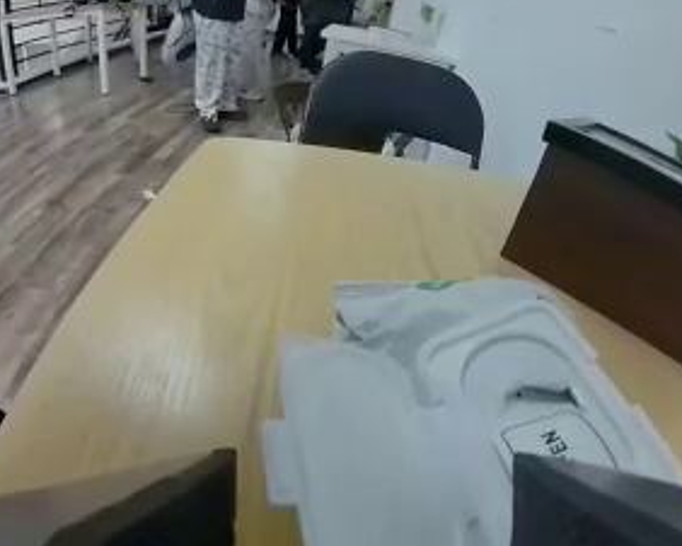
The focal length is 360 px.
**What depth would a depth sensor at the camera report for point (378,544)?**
88 mm.

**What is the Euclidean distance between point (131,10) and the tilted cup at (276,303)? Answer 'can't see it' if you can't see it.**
can't see it

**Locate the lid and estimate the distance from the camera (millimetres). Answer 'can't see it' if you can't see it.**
(378,496), 99 mm

